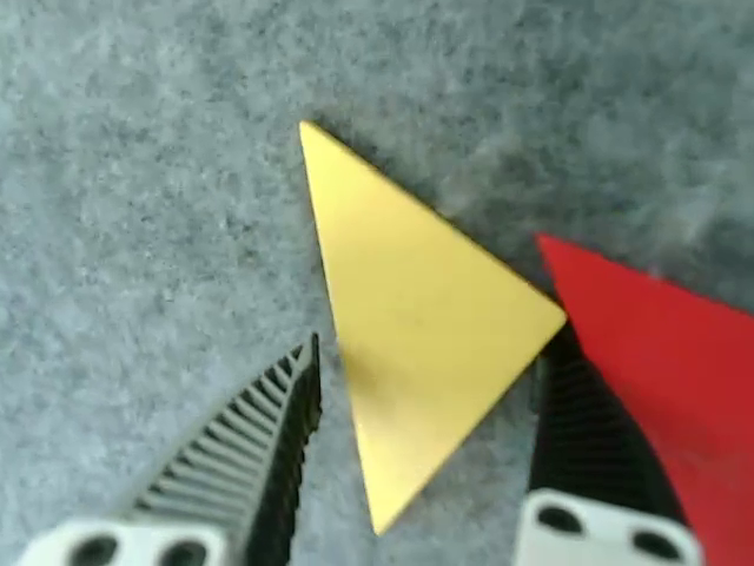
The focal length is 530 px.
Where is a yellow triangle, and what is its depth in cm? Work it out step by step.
Position in the image: (412, 341)
Edges: (335, 329), (539, 290)
Size in the image = sqrt((539 - 335)**2 + (329 - 290)**2) = 208 px
True size ~ 4.5 cm
Distance from the camera = focal length * true size / size in the image = 530 * 4.5 / 208 = 11.5 cm
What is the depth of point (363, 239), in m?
0.116
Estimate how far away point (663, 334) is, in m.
0.109
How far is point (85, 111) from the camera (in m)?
0.128
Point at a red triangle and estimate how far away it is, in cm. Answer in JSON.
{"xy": [670, 366], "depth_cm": 11.0}
